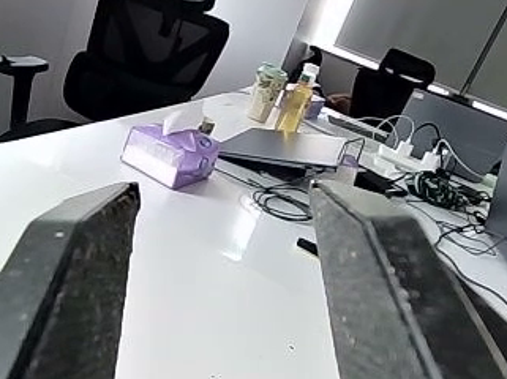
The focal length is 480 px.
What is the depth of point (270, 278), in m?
0.533
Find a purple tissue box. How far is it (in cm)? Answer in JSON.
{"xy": [180, 160], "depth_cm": 65.5}
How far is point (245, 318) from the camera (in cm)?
44.4
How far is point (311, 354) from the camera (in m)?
0.431
